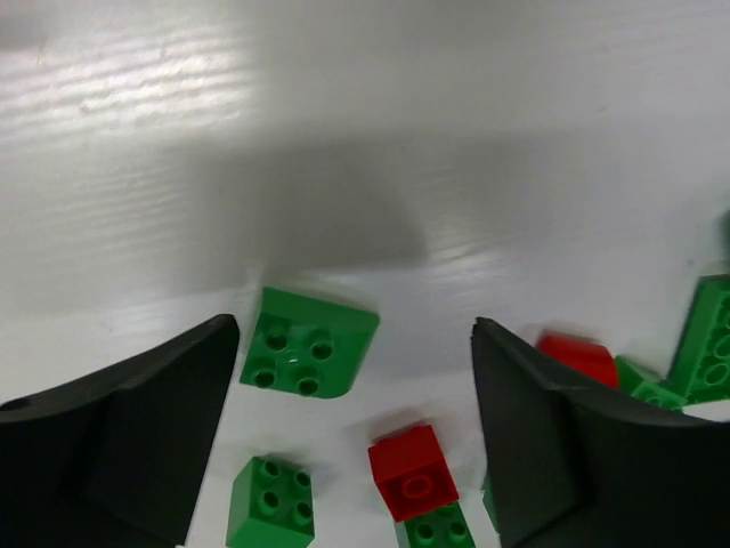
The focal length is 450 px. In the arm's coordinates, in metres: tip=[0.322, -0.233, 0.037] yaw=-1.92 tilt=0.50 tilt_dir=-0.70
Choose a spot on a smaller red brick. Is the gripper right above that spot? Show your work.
Smaller red brick: pixel (412, 474)
Where the gripper would land: (339, 303)
Gap right in the image ~ 0.029 m
Gap up in the image ~ -0.081 m
Image right, in the arm's axes = (cos(yaw), sin(yaw)) = (cos(-1.92), sin(-1.92)) = (-0.342, -0.940)
Image up, in the arm's axes = (-sin(yaw), cos(yaw)) = (0.940, -0.342)
Move = gap right * image right + gap up * image up = 0.029 * (-0.342, -0.940) + (-0.081) * (0.940, -0.342) = (-0.086, 0.000) m
Goal = tip + move = (0.322, -0.233) + (-0.086, 0.000) = (0.236, -0.233) m
Length of the move = sqrt((-0.086)**2 + 0.000**2) = 0.086 m
Lined up (within 0.02 m)? 0.086 >= 0.02, so no
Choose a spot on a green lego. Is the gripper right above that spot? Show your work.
Green lego: pixel (310, 343)
Where the gripper would land: (339, 303)
Gap right in the image ~ -0.012 m
Gap up in the image ~ -0.008 m
Image right, in the arm's axes = (cos(yaw), sin(yaw)) = (cos(-1.92), sin(-1.92)) = (-0.342, -0.940)
Image up, in the arm's axes = (-sin(yaw), cos(yaw)) = (0.940, -0.342)
Move = gap right * image right + gap up * image up = -0.012 * (-0.342, -0.940) + (-0.008) * (0.940, -0.342) = (-0.003, 0.014) m
Goal = tip + move = (0.322, -0.233) + (-0.003, 0.014) = (0.319, -0.219) m
Length of the move = sqrt((-0.003)**2 + 0.014**2) = 0.014 m
Lined up (within 0.02 m)? 0.014 < 0.02, so yes
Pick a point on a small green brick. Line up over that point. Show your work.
Small green brick: pixel (441, 528)
Where the gripper would land: (339, 303)
Gap right in the image ~ 0.045 m
Gap up in the image ~ -0.119 m
Image right, in the arm's axes = (cos(yaw), sin(yaw)) = (cos(-1.92), sin(-1.92)) = (-0.342, -0.940)
Image up, in the arm's axes = (-sin(yaw), cos(yaw)) = (0.940, -0.342)
Move = gap right * image right + gap up * image up = 0.045 * (-0.342, -0.940) + (-0.119) * (0.940, -0.342) = (-0.127, -0.002) m
Goal = tip + move = (0.322, -0.233) + (-0.127, -0.002) = (0.195, -0.235) m
Length of the move = sqrt((-0.127)**2 + (-0.002)**2) = 0.127 m
Lined up already (within 0.02 m)? 0.127 >= 0.02, so no
